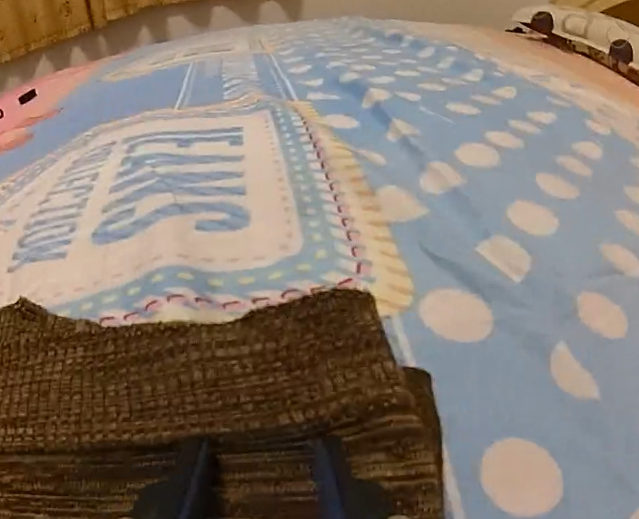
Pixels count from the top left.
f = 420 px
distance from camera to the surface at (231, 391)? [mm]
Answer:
115 millimeters
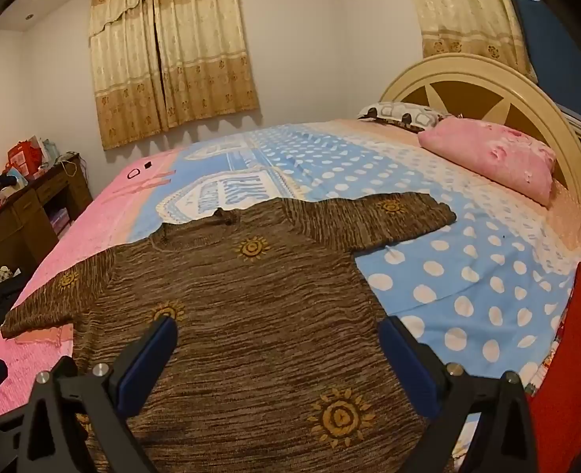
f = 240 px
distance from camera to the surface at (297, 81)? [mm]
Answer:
1908 millimeters
